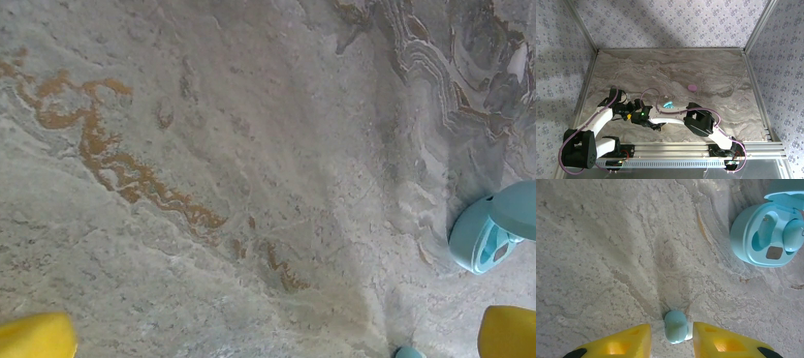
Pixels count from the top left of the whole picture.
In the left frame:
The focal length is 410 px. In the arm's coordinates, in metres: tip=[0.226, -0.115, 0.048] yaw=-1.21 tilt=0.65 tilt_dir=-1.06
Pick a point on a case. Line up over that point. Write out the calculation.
Case: pixel (511, 229)
Spot straight below the gripper: (194, 257)
Gap right in the picture ≈ 0.148 m
Gap up in the picture ≈ -0.025 m, ignoring height (the point only appears above the landing spot because of the viewpoint)
Picture right, in the arm's axes = (cos(yaw), sin(yaw)) = (cos(-1.21), sin(-1.21)) = (0.353, -0.936)
Picture up, in the arm's axes = (-sin(yaw), cos(yaw)) = (0.936, 0.353)
Move = gap right × picture right + gap up × picture up = 0.148 × (0.353, -0.936) + (-0.025) × (0.936, 0.353) = (0.029, -0.147) m
New position = tip + move = (0.226, -0.115) + (0.029, -0.147) = (0.255, -0.262) m
Length of the move = √(0.029² + (-0.147)²) = 0.150 m
Lined up before the move (within 0.02 m)? 0.150 ≥ 0.02, so no
